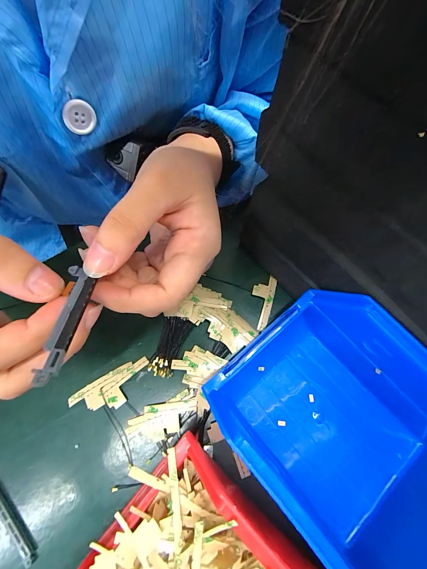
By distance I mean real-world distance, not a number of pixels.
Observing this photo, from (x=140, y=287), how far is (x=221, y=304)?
0.291ft

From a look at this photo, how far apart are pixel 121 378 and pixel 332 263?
0.576ft

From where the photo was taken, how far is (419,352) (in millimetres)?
126

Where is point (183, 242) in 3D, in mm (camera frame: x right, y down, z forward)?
(-17, -24, 137)

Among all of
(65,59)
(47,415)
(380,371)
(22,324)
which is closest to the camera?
(22,324)

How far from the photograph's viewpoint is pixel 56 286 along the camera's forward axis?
0.112 metres

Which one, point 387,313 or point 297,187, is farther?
point 297,187

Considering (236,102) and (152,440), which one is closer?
(152,440)

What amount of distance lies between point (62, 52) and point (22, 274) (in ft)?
0.392

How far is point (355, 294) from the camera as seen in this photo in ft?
0.467

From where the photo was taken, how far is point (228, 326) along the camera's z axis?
0.193m

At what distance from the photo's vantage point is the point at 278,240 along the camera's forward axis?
0.612ft

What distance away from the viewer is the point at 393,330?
0.430ft

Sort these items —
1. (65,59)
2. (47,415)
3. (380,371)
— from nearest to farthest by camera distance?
(65,59) < (380,371) < (47,415)

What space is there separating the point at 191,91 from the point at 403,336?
8.76 inches

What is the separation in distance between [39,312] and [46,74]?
129 mm

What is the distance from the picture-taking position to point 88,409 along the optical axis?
17.5 centimetres

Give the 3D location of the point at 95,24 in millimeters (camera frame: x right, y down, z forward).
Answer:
(-63, -139, 127)

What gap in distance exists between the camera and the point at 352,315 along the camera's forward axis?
5.81 inches

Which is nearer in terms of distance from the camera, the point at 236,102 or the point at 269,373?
the point at 269,373

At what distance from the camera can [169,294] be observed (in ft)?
0.419

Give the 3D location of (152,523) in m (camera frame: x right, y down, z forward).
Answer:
(-0.032, 0.127, 0.126)

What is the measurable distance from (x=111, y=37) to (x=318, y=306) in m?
0.205
